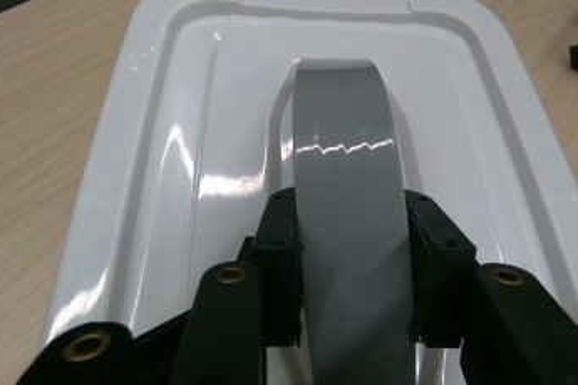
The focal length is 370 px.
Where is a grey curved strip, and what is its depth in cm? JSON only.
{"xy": [350, 213], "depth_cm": 9.5}
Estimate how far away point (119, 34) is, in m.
0.328
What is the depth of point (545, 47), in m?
0.377
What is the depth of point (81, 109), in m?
0.286
